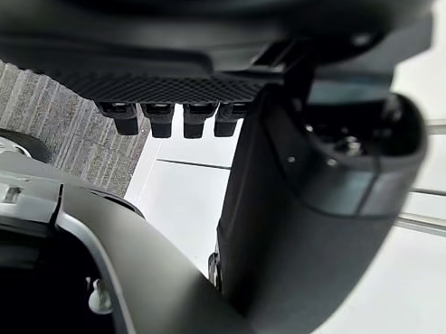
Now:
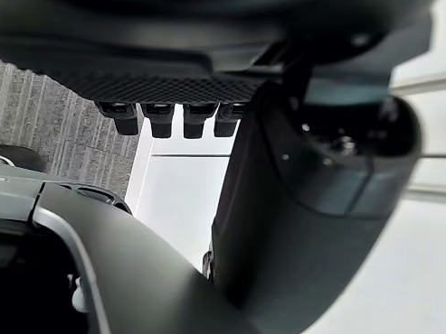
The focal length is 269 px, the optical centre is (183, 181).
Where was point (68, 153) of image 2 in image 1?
[74, 146]
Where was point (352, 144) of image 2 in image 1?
on the gripper
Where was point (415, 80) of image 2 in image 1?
hidden
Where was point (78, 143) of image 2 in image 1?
[86, 138]
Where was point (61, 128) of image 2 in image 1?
[71, 122]
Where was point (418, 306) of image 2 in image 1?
[407, 327]
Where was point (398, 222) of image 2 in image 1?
[395, 248]
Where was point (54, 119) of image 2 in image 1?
[66, 112]
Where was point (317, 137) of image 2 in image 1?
on the gripper
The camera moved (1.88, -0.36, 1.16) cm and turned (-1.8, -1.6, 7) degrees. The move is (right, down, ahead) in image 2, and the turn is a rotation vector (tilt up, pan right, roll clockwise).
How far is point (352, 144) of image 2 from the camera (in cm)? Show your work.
Same point in image 1: it moves with the camera, so can't triangulate
Estimated depth ≈ 4.8 cm
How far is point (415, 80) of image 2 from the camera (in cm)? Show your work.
Same point in image 1: hidden, so can't triangulate
Estimated depth ≈ 16.7 cm
